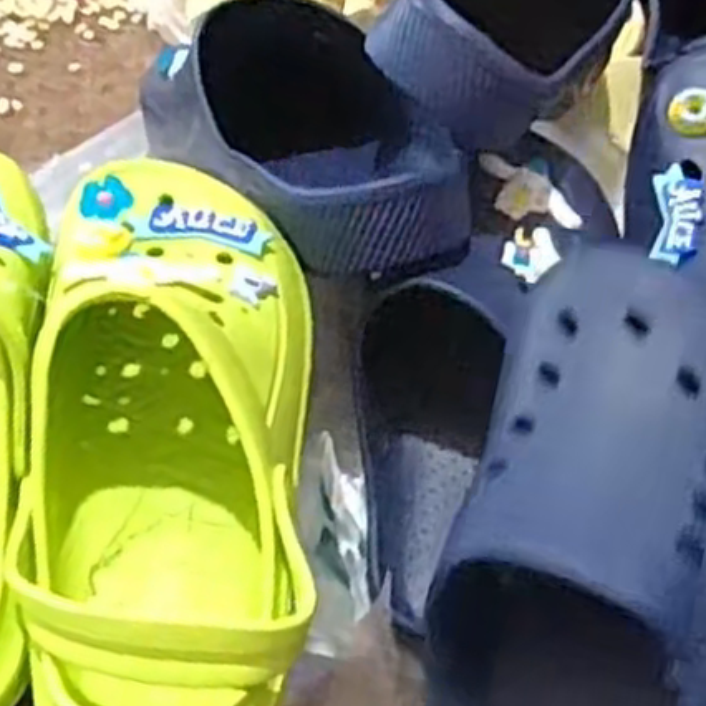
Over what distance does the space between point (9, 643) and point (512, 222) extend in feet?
1.026

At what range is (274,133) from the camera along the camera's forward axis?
64.5cm

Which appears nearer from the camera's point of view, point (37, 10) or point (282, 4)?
point (282, 4)

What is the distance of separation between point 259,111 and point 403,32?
5.55 inches

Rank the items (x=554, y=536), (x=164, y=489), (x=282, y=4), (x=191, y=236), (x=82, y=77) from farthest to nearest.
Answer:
1. (x=82, y=77)
2. (x=282, y=4)
3. (x=191, y=236)
4. (x=164, y=489)
5. (x=554, y=536)

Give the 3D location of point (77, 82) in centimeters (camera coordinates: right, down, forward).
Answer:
(-20.8, -20.3, 83.3)

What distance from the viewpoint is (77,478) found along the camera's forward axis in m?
0.443

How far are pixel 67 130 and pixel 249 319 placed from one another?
397 mm

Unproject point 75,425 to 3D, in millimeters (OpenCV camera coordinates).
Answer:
(-119, 31, 467)

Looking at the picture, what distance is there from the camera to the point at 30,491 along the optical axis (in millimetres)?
398

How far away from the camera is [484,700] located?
402 mm

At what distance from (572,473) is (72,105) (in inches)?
21.81

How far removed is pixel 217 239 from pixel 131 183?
55mm

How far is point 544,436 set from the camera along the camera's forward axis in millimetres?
408

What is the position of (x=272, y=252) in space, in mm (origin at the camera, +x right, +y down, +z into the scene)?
(-37, -45, 501)

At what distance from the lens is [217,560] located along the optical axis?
1.408 feet

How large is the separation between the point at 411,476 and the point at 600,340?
0.154m

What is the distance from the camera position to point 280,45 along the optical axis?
2.055 ft

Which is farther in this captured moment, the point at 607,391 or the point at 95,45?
the point at 95,45

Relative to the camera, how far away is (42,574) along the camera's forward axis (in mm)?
392

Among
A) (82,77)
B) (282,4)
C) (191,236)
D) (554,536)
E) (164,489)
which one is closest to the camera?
(554,536)

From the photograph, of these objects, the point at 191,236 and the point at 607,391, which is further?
the point at 191,236

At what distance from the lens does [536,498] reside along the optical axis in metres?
0.393
